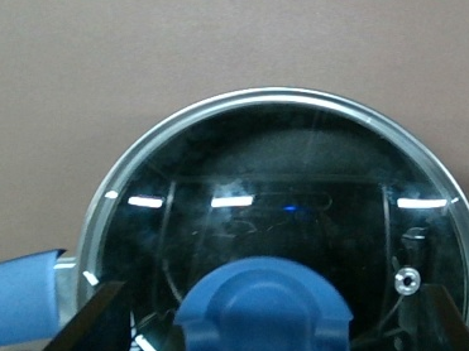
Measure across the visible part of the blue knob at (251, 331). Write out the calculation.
Real size ≈ 5.4 cm
Edge pixels: (182, 331), (349, 331)
Apparent size = 349 - 182 = 167 px
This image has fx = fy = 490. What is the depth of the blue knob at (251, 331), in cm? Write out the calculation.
Depth = focal length · real size / apparent size = 490 · 5.4 / 167 = 15.8 cm
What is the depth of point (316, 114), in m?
0.209
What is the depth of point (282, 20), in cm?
28.3
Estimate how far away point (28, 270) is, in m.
0.218
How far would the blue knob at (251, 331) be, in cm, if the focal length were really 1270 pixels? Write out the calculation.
Depth = focal length · real size / apparent size = 1270 · 5.4 / 167 = 41.1 cm
